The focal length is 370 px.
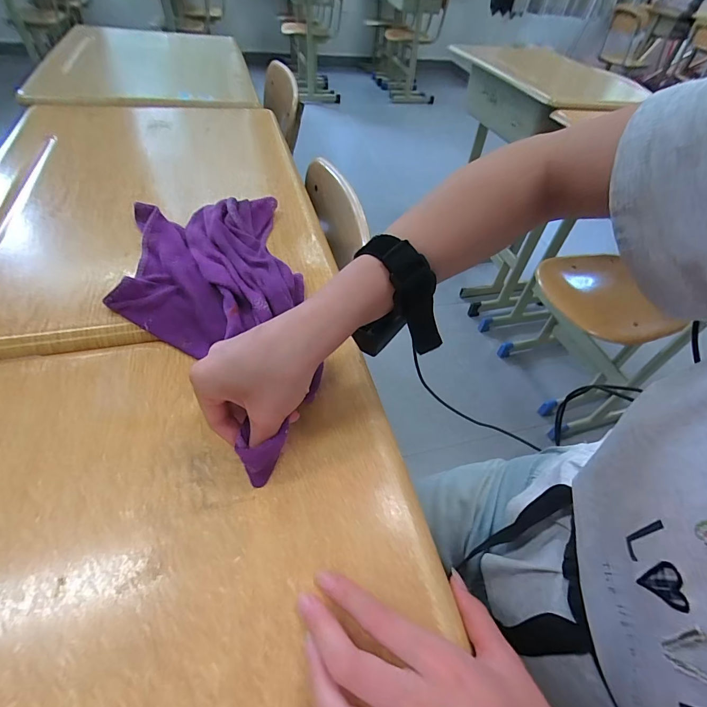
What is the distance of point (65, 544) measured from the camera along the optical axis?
0.761 feet

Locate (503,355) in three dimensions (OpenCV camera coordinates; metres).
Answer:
(0.577, 0.007, 1.413)

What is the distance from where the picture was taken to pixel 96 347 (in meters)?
0.338

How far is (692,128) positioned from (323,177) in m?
0.585

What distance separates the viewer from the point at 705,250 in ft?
0.603

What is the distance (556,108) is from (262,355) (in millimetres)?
1125

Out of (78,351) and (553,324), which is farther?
(553,324)

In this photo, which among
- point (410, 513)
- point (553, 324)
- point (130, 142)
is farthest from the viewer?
point (553, 324)

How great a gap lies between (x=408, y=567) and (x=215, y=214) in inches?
15.18

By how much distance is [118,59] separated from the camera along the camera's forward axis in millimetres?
1294

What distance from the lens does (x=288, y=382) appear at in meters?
0.228

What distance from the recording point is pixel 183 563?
22.9 cm

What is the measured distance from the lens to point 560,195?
24.8cm

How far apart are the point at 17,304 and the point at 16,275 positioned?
0.043 m

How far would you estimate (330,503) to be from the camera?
0.849 feet

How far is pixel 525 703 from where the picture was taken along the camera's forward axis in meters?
0.177

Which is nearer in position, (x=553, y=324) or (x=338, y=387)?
(x=338, y=387)

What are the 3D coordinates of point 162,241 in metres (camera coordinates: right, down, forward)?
(-0.204, -0.121, 0.406)

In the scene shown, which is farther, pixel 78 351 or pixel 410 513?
pixel 78 351

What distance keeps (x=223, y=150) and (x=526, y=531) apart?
25.89 inches

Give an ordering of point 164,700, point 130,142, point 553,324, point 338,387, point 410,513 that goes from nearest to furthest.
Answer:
point 164,700, point 410,513, point 338,387, point 130,142, point 553,324

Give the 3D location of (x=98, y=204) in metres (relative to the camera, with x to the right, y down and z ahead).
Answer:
(-0.314, -0.183, 0.468)

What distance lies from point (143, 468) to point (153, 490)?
0.064 ft
